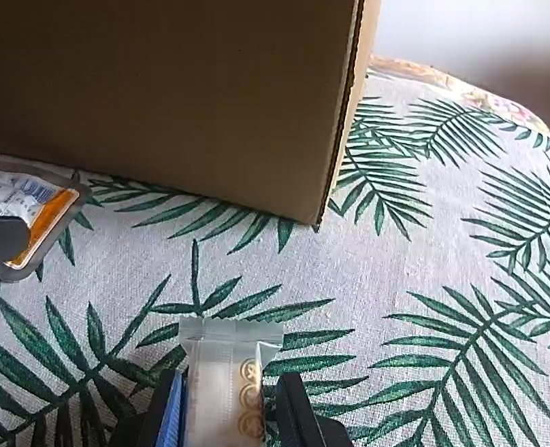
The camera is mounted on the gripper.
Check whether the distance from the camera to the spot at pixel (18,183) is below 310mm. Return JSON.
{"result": true}
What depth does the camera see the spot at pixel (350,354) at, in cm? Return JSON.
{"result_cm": 13.9}
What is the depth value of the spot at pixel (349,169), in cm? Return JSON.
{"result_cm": 22.7}
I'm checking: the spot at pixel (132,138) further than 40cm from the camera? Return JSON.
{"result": false}
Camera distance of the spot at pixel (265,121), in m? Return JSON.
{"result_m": 0.158}
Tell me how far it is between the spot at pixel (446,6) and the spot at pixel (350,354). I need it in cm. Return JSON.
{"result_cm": 198.3}
